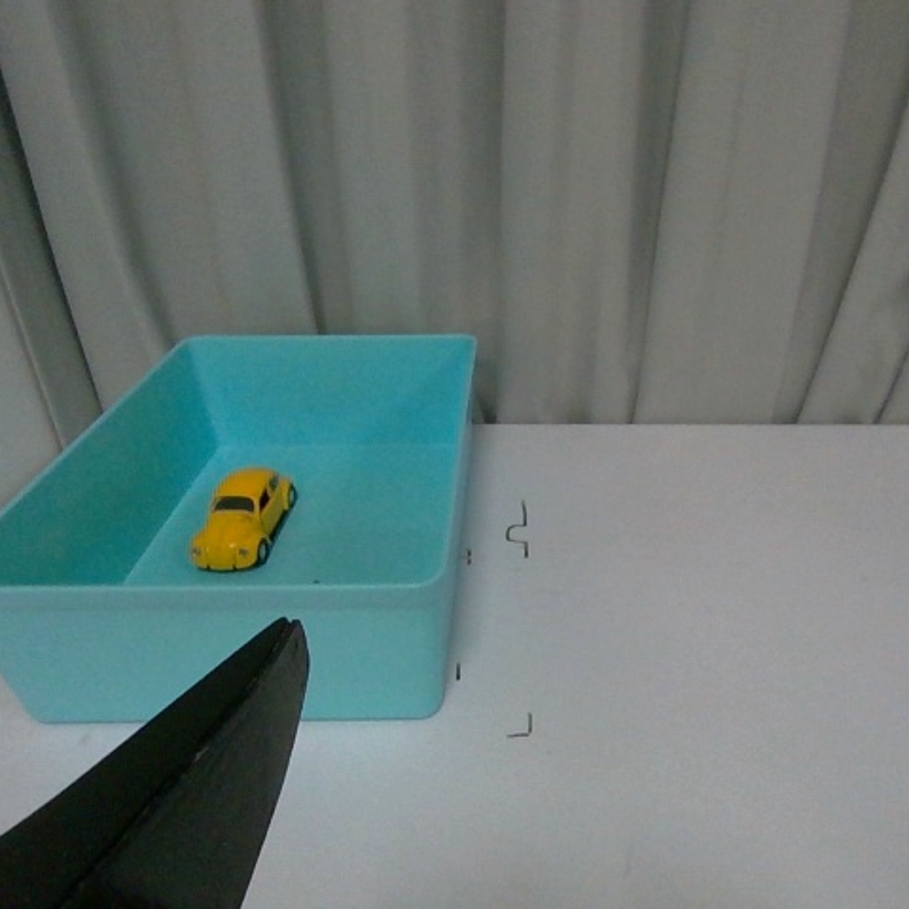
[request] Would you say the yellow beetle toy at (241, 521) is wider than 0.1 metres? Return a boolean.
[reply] False
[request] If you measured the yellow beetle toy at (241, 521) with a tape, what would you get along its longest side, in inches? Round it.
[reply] 3 inches
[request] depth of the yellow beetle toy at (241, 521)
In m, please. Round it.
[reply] 0.50 metres
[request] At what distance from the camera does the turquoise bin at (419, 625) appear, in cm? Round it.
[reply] 36 centimetres
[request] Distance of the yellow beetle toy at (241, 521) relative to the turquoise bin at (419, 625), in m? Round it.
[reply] 0.20 metres
